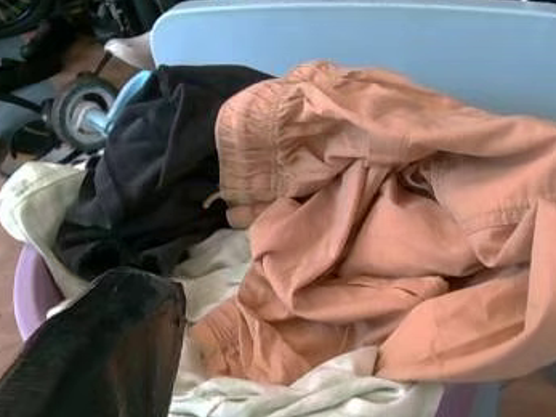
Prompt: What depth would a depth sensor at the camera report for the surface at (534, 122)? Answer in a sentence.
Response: The camera sees the surface at (534, 122) at a depth of 32.2 centimeters.

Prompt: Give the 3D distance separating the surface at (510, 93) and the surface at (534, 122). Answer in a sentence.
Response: A string stretched from the surface at (510, 93) to the surface at (534, 122) would measure 22.0 centimeters.

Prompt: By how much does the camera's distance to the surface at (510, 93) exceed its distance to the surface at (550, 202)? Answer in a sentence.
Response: From the camera, the surface at (510, 93) is more distant than the surface at (550, 202) by 25.1 centimeters.

